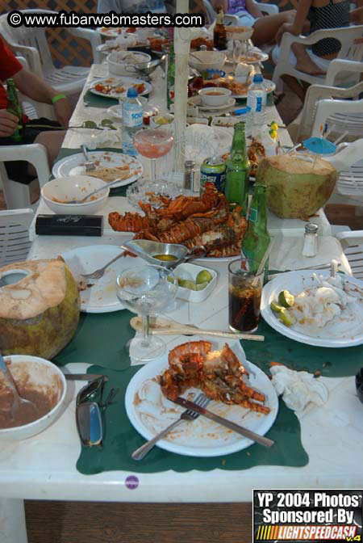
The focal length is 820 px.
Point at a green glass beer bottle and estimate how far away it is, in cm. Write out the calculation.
Location: (256, 229)
Opposite edges: (258, 183), (264, 281)
Size in pixels = √((264 − 258)² + (281 − 183)²) = 98 px
Physical size ≈ 21.1 cm
Depth = focal length × physical size / size in pixels = 820 × 21.1 / 98 = 176.6 cm
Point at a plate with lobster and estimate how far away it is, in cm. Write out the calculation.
Location: (215, 383)
Opposite edges: (125, 399), (277, 396)
Size in pixels = √((277 − 125)² + (399 − 396)²) = 152 px
Physical size ≈ 25.6 cm
Depth = focal length × physical size / size in pixels = 820 × 25.6 / 152 = 138.1 cm
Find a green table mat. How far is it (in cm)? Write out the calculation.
Location: (180, 463)
Opposite edges: (83, 447), (306, 453)
Size in pixels = √((306 − 83)² + (453 − 447)²) = 223 px
Physical size ≈ 35.7 cm
Depth = focal length × physical size / size in pixels = 820 × 35.7 / 223 = 131.3 cm
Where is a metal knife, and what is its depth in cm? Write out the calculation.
Location: (224, 422)
Opposite edges: (173, 400), (273, 444)
Size in pixels = √((273 − 173)² + (444 − 400)²) = 109 px
Physical size ≈ 17.7 cm
Depth = focal length × physical size / size in pixels = 820 × 17.7 / 109 = 133.2 cm
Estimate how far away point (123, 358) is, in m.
1.490
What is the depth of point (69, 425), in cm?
135.2
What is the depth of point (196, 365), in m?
1.405
